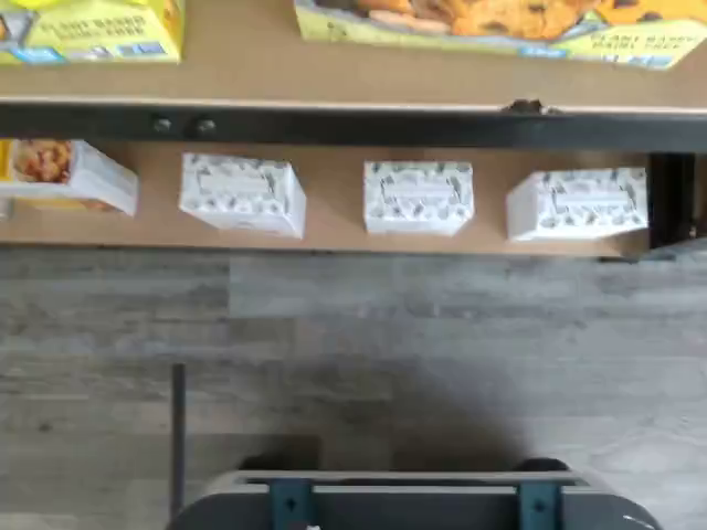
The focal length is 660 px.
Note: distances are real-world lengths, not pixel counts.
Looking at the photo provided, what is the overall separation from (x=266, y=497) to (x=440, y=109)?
490 millimetres

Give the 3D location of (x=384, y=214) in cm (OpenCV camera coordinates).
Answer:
(2.4, -6.9, 73.6)

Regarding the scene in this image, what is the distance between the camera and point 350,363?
0.985 m

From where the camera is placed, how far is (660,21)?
9.25 inches

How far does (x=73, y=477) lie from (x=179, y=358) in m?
0.235

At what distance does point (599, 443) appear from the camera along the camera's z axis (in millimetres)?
975

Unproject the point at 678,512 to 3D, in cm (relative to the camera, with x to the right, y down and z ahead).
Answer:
(45.8, 34.2, 97.1)

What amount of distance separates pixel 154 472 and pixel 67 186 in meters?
0.464

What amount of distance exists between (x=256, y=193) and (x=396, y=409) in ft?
1.349

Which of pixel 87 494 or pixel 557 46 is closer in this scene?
pixel 557 46

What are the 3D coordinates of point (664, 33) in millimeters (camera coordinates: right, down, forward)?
(110, -89, 244)

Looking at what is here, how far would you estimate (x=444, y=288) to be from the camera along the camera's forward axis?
0.983 metres

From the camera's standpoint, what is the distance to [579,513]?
66.9cm

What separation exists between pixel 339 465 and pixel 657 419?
468mm

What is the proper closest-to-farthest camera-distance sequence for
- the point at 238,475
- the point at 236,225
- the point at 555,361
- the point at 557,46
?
the point at 557,46 < the point at 238,475 < the point at 236,225 < the point at 555,361

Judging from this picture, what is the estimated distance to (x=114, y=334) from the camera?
0.994 meters

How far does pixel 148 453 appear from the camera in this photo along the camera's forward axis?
99.0cm

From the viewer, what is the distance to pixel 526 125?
0.301m

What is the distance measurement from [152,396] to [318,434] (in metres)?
0.252

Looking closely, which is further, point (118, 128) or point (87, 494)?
point (87, 494)

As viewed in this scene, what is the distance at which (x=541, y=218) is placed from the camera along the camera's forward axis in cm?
73.5

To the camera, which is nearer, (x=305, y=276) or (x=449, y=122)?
(x=449, y=122)

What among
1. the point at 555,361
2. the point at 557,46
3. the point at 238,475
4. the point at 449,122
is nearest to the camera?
the point at 557,46
